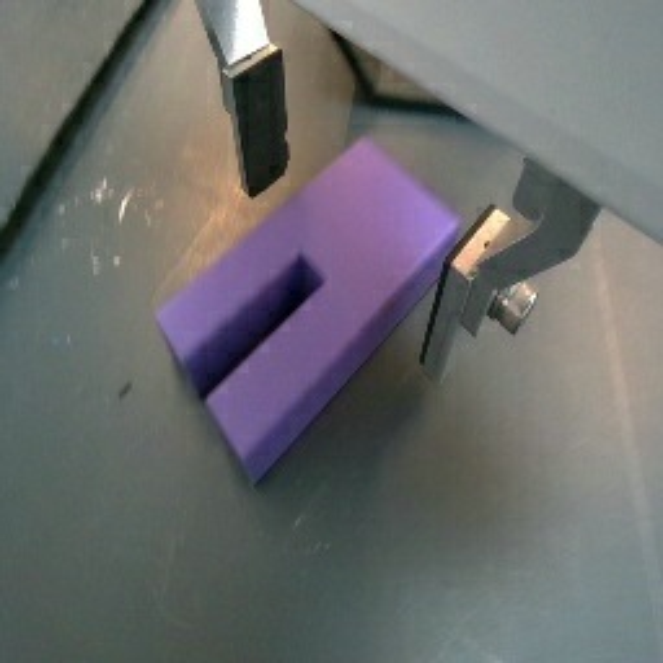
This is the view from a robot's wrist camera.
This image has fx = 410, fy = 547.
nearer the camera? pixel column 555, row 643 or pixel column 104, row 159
Pixel column 555, row 643.
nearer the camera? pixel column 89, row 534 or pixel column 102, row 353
Pixel column 89, row 534.
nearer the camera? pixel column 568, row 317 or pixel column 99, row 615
Pixel column 99, row 615.
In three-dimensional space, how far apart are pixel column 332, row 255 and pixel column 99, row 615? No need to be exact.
11 cm.
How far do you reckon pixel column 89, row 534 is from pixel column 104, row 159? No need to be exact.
14 cm.
